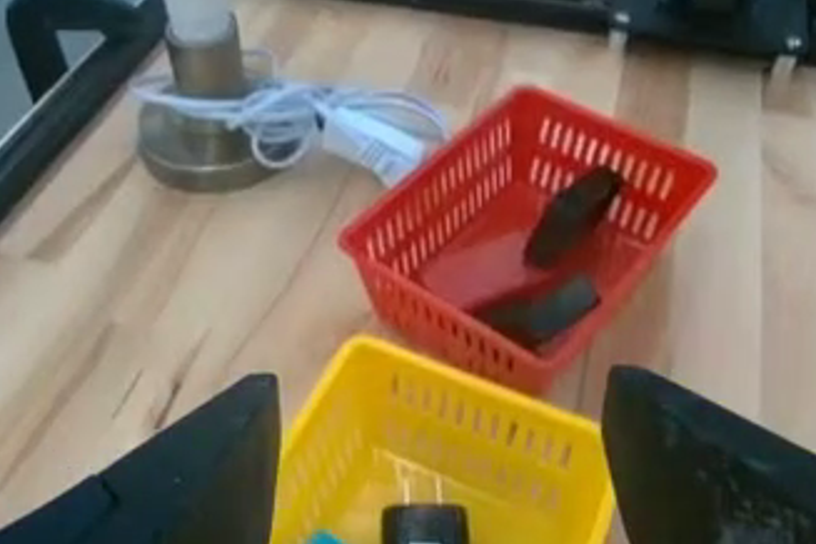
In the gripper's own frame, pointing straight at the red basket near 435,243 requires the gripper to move down.
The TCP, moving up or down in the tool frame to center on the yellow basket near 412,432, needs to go 12 centimetres down.
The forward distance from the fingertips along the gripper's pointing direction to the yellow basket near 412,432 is 19 centimetres.
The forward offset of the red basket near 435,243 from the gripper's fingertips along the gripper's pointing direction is 30 centimetres.
